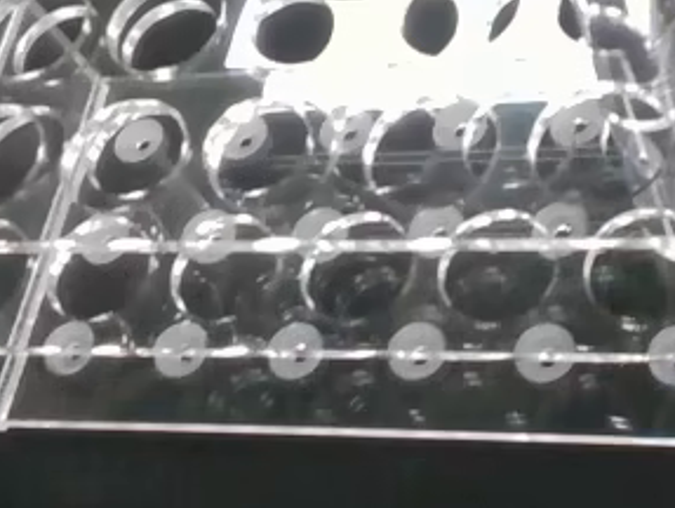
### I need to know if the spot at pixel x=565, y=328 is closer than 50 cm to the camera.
Yes.

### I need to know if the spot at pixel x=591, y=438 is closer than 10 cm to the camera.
No.

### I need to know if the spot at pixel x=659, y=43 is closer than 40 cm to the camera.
Yes.

